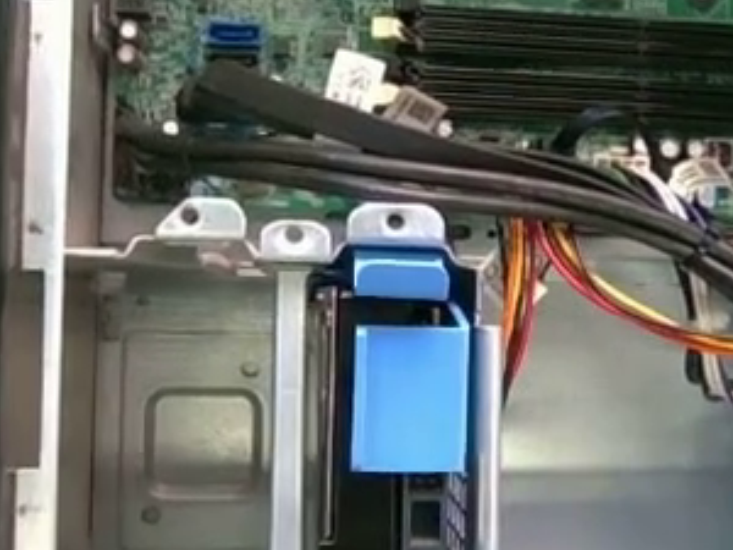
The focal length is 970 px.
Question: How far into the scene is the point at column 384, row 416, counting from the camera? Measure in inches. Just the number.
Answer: 6.8

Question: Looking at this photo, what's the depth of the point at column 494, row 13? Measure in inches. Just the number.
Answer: 12.3

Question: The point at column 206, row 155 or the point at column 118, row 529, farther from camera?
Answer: point at column 118, row 529

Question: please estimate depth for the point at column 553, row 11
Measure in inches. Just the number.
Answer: 12.6

